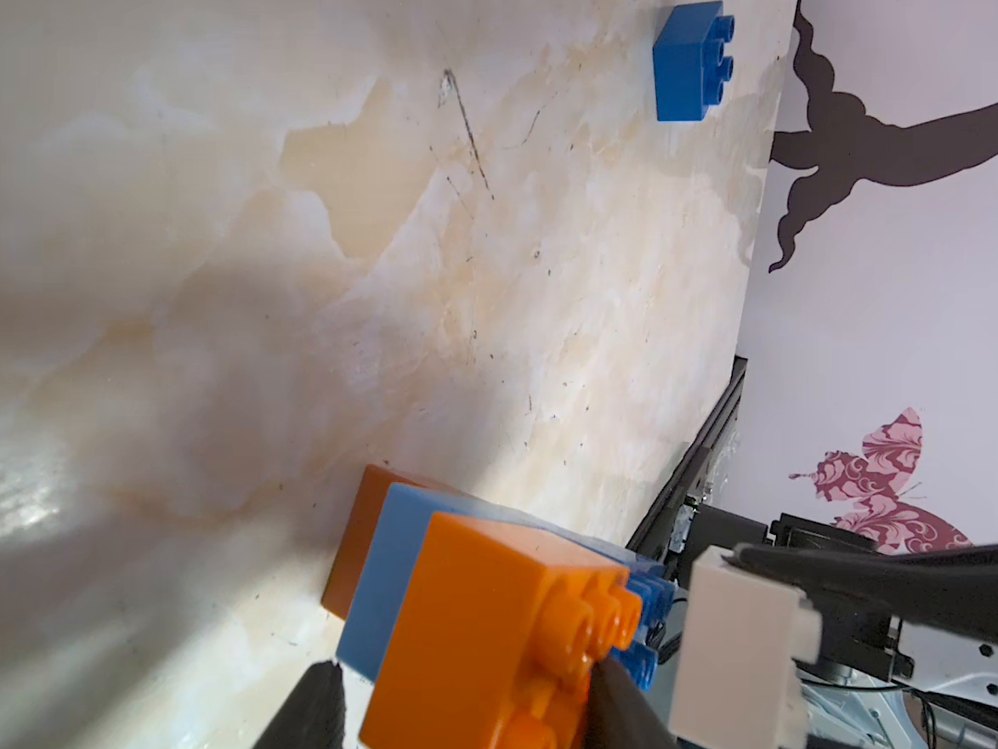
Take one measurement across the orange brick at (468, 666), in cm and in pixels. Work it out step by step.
Actual size ≈ 3.0 cm
Edges: (392, 640), (584, 706)
Size in pixels = sqrt((584 - 392)^2 + (706 - 640)^2) = 203 px
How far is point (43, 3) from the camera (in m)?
0.063
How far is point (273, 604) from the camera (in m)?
0.111
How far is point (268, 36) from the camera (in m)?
0.086
